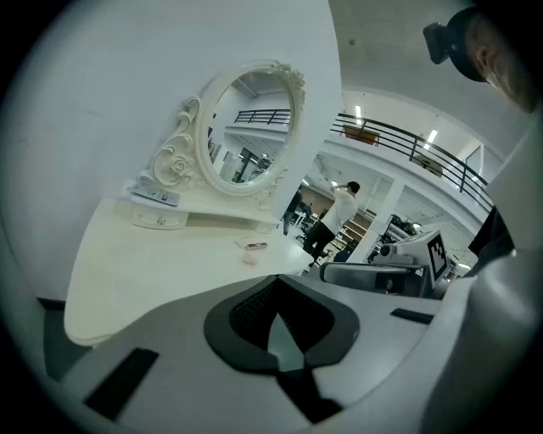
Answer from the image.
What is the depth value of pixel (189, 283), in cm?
24 centimeters
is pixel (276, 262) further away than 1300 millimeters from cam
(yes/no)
no
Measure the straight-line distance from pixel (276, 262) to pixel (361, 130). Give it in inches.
141 inches
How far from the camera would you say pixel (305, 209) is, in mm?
4870 millimeters
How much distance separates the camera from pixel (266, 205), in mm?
822 millimeters
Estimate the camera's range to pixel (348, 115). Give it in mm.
2522 millimeters
